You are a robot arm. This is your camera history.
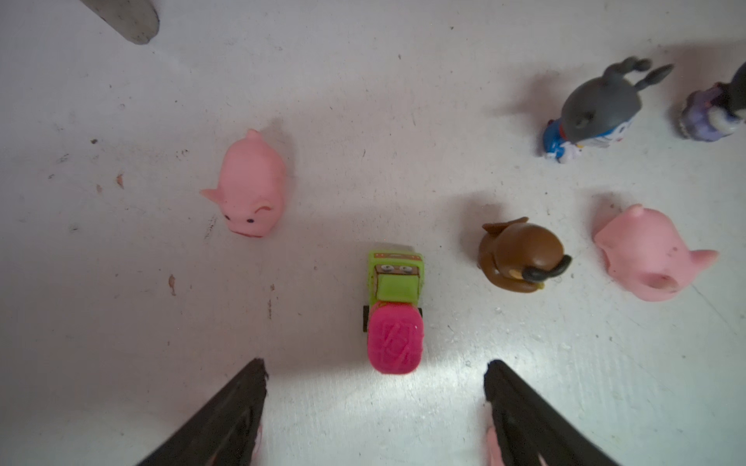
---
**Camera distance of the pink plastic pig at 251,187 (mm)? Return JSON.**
{"result_mm": 125}

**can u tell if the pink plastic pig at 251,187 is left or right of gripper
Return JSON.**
{"result": "left"}

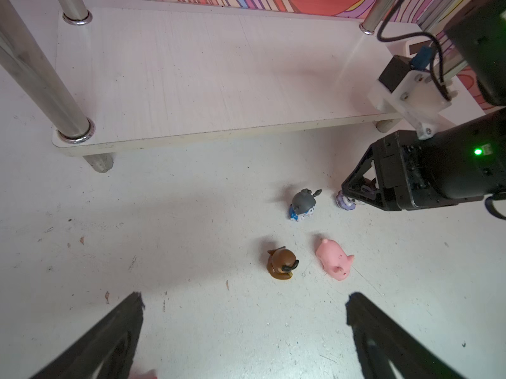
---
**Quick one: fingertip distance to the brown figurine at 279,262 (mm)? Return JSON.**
{"result_mm": 137}

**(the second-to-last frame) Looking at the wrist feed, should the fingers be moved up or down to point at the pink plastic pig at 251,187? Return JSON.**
{"result": "up"}

